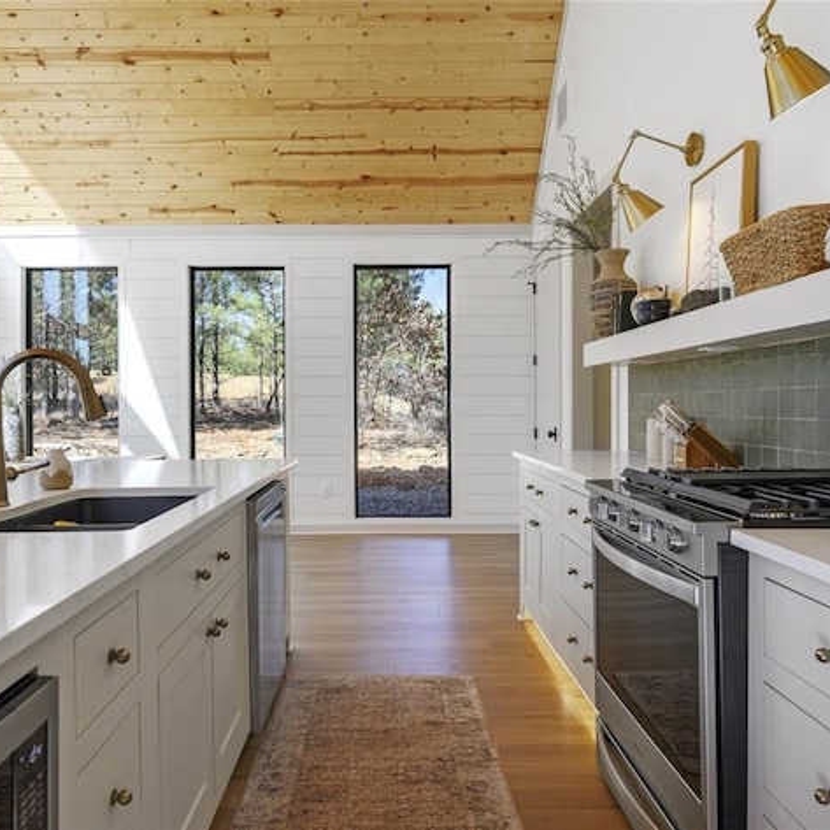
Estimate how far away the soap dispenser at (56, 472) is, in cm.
197.7
